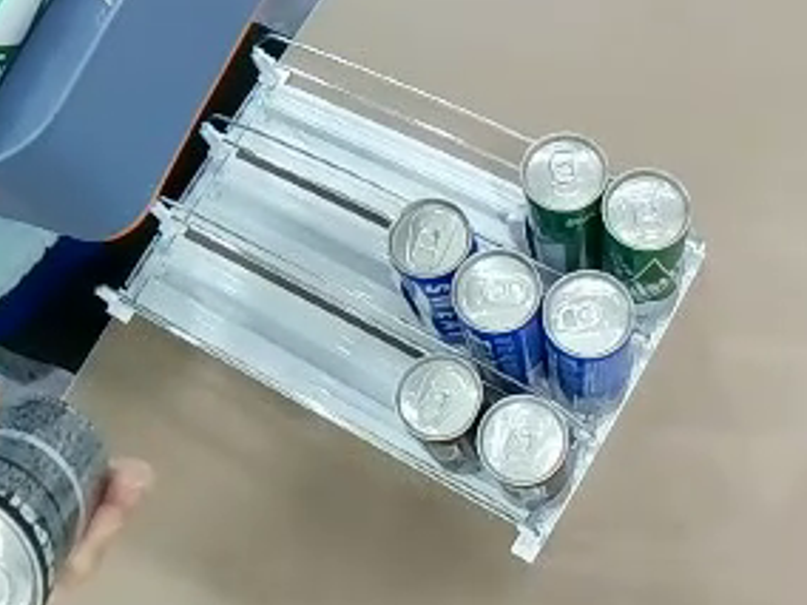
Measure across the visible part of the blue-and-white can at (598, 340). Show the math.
Actual span ≈ 4.8 cm
Edge pixels: (546, 340), (632, 340)
Span in pixels = 632 - 546 = 86 px
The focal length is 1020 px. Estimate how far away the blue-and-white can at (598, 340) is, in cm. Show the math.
Distance from the camera = focal length * actual span / span in pixels = 1020 * 4.8 / 86 = 56.9 cm
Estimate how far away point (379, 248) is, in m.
0.74
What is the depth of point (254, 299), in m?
0.76
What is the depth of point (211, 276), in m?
0.78
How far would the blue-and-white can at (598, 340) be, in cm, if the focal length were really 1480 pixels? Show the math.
Distance from the camera = focal length * actual span / span in pixels = 1480 * 4.8 / 86 = 82.6 cm
